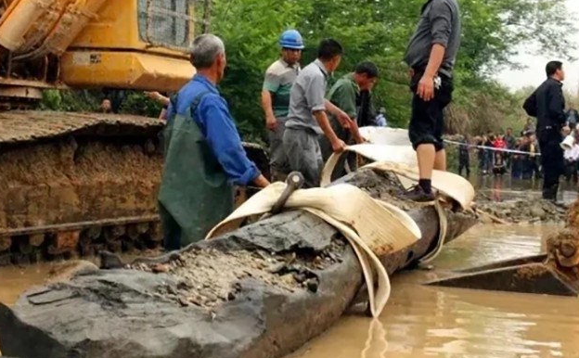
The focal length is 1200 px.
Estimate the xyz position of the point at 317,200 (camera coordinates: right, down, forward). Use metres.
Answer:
(0.15, 0.12, 6.34)

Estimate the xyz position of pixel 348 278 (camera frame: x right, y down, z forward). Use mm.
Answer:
(300, 508, 6102)

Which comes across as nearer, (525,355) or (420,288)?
(525,355)

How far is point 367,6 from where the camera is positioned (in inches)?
1077

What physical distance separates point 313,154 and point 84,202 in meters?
1.96

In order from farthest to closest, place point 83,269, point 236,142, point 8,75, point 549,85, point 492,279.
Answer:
point 549,85, point 8,75, point 492,279, point 236,142, point 83,269

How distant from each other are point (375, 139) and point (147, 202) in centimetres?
214

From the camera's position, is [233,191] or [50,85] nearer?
[233,191]

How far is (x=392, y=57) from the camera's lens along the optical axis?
26355mm

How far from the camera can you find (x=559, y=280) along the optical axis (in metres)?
7.44

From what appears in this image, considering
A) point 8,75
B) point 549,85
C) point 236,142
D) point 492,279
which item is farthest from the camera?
point 549,85

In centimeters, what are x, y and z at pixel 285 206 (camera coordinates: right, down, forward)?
(-2, 15, 637)

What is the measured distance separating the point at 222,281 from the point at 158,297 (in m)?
0.56

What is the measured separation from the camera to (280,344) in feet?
16.9

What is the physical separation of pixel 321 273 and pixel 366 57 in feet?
68.0

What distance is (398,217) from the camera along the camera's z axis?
6.79m

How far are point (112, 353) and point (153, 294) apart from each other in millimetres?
518

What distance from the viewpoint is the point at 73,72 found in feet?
34.8

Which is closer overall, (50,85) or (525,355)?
(525,355)

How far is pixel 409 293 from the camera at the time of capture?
754 cm

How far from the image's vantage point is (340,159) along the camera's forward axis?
385 inches

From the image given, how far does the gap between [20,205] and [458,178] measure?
3.36 metres

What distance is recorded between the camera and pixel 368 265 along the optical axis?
6395mm
